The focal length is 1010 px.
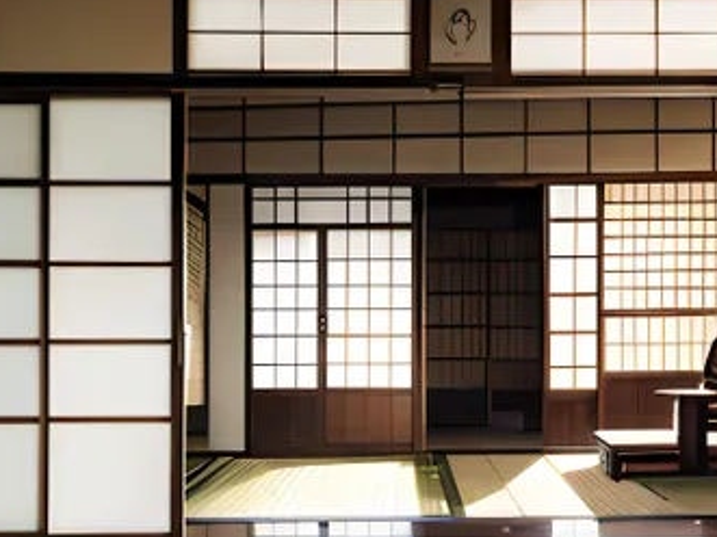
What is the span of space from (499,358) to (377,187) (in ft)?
9.15

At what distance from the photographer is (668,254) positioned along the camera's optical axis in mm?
8064

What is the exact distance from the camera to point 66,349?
12.7 feet

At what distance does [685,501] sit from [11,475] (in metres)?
3.69

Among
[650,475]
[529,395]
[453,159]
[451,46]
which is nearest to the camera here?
[451,46]

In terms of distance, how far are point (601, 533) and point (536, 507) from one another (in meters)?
0.76

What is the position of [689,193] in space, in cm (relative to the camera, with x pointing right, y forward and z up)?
(269, 804, 61)

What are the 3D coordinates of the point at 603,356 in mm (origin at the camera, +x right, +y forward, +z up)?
(1983, 8039, -709)

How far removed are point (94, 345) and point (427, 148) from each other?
4.53 m

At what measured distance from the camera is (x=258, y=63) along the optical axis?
12.8 ft

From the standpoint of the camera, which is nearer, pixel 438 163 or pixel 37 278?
pixel 37 278

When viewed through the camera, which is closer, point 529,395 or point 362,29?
point 362,29

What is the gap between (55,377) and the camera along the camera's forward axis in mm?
3881

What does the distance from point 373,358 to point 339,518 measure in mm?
2852

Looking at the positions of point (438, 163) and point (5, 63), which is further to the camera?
point (438, 163)

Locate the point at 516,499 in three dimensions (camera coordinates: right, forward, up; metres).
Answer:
(0.94, 5.93, -1.38)

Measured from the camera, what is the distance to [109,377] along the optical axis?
3.87m

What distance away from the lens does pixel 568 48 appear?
12.5 ft

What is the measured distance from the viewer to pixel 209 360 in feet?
27.0

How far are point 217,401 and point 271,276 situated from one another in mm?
1090

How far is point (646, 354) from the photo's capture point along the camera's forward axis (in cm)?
800

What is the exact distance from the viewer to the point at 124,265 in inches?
153

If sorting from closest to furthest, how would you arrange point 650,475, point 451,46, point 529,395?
point 451,46 < point 650,475 < point 529,395
